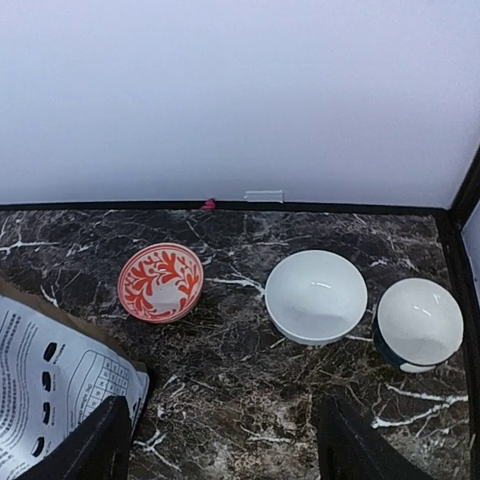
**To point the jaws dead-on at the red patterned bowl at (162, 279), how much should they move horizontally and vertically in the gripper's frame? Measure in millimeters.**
86 millimeters to the left, then 166 millimeters down.

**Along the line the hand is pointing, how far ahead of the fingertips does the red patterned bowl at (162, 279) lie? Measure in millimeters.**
343 millimeters.

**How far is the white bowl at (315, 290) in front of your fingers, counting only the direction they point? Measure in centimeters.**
28.8 centimeters.

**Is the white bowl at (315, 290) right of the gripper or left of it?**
Right.

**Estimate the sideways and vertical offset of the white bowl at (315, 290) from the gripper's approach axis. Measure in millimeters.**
115 millimeters to the right, then 149 millimeters down.

